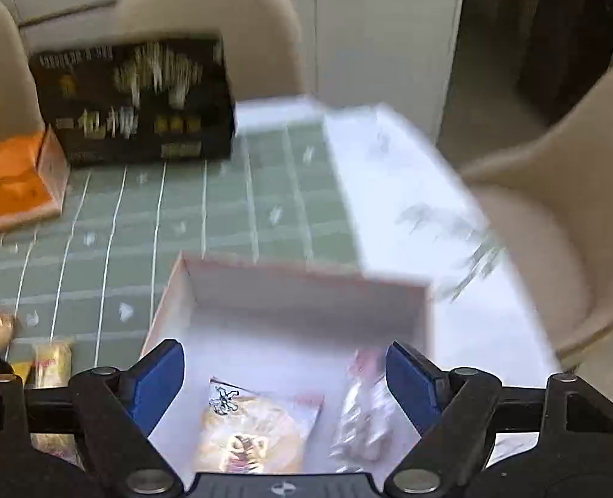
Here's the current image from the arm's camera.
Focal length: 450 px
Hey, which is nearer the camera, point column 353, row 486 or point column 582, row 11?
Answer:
Point column 353, row 486
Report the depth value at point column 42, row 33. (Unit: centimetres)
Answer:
101 centimetres
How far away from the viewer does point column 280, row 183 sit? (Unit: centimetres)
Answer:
50 centimetres
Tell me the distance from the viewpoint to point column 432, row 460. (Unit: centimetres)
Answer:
6 centimetres
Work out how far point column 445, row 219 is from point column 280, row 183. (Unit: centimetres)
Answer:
18 centimetres
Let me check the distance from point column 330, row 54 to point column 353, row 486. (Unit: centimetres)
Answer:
132 centimetres
